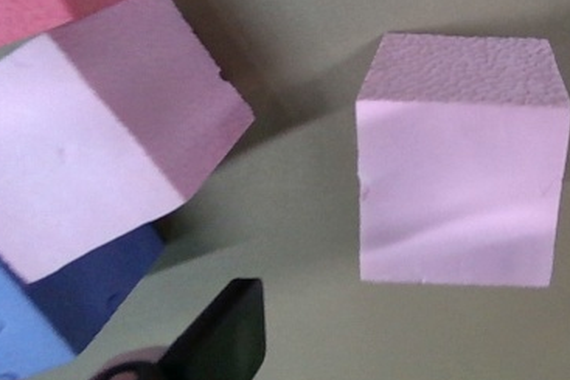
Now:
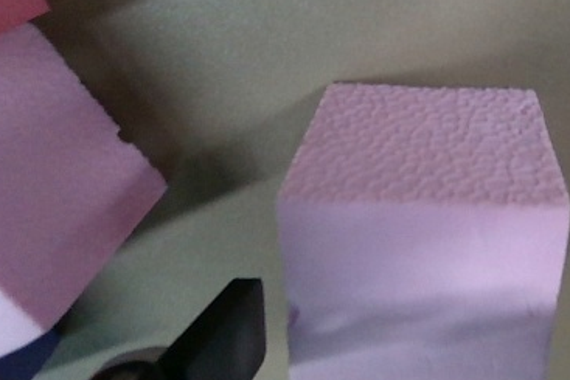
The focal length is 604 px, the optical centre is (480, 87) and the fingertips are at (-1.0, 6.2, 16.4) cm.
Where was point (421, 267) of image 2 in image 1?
[459, 153]
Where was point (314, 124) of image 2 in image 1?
[377, 58]
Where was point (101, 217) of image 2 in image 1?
[212, 132]
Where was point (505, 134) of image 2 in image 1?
[524, 65]
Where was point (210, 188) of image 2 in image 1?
[288, 120]
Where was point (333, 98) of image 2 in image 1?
[389, 42]
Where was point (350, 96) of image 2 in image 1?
[403, 41]
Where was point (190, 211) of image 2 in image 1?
[271, 139]
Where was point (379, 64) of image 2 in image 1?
[425, 18]
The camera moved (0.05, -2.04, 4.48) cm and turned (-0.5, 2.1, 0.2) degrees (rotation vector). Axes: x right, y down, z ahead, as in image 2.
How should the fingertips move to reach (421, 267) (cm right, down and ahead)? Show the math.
Match in image 1: (459, 153)
Lens distortion: small
Without the rotation = (459, 153) rotated by (0.5, -2.1, -0.2) degrees = (437, 148)
Shift in y = 148 - 267 = -119 px
Pixels from centre = 148 - 87 = 61 px
Depth = (focal length * move down - pixels from centre * move ahead) / shift = (604 * (-2.04) - 61 * 4.48) / (-119) = (-1232.16 - 273.28) / (-119) = -1505.44 / (-119) = 12.7 cm
Right of the camera = (x - centre x) * depth / focal length = (421 - 480) * 12.7 / 604 = -1.2 cm
Down from the camera = (y - centre y) * depth / focal length = (267 - 87) * 12.7 / 604 = 3.8 cm
Offset = (right, down, depth) - fingertips = (-1.2, 3.8, 12.7) - (-1.0, 6.2, 16.4) = (-0.2, -2.4, -3.7) cm
Between the fingers? no
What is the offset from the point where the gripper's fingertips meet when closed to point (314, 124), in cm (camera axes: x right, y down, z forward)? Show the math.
Match in image 1: (377, 58)
Lens distortion: small
Without the rotation = (377, 58) rotated by (0.5, -2.1, -0.2) degrees = (354, 53)
Shift in y = 53 - 124 = -71 px
Pixels from centre = 53 - 87 = -34 px
Depth = (focal length * move down - pixels from centre * move ahead) / shift = (604 * (-2.04) - (-34) * 4.48) / (-71) = (-1232.16 - (-152.32)) / (-71) = -1079.84 / (-71) = 15.2 cm
Right of the camera = (x - centre x) * depth / focal length = (314 - 480) * 15.2 / 604 = -4.2 cm
Down from the camera = (y - centre y) * depth / focal length = (124 - 87) * 15.2 / 604 = 0.9 cm
Offset = (right, down, depth) - fingertips = (-4.2, 0.9, 15.2) - (-1.0, 6.2, 16.4) = (-3.2, -5.3, -1.2) cm
Between the fingers? no
